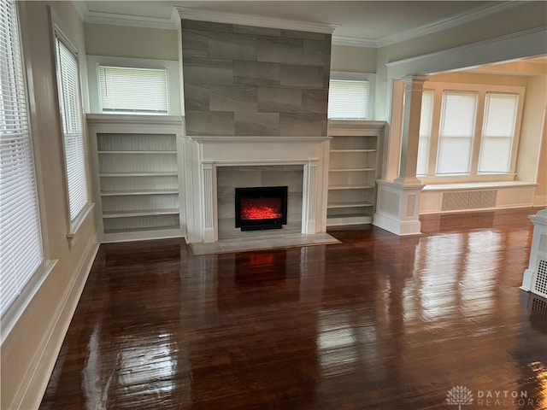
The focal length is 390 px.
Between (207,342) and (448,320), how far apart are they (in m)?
2.06

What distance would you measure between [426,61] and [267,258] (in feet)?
11.5

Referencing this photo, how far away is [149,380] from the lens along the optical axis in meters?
2.50

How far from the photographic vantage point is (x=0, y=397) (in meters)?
1.77

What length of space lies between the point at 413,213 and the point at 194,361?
14.8ft

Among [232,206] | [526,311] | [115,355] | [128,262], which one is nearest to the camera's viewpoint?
[115,355]

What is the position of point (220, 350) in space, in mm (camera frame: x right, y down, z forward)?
(-395, 1078, 2850)

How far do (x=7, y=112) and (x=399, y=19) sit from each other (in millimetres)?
4681

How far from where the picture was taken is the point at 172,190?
568 centimetres

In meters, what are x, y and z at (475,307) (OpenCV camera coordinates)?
(1.89, 0.95, 3.60)

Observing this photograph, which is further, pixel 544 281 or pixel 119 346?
pixel 544 281

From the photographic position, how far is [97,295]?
3.74 metres

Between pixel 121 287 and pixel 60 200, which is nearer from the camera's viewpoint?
pixel 60 200

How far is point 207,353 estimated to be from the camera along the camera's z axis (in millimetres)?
2818

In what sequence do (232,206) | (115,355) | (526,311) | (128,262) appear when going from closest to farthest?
(115,355) < (526,311) < (128,262) < (232,206)

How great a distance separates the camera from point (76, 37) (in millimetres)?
4465

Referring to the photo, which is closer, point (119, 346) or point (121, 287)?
point (119, 346)

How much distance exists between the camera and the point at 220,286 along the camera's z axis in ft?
13.2

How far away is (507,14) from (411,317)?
3426 millimetres

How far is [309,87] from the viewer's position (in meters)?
5.61

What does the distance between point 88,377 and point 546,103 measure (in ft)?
30.9

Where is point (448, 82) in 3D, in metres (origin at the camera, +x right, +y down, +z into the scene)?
(3.50, -2.46, 7.72)

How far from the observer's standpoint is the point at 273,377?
2561 millimetres
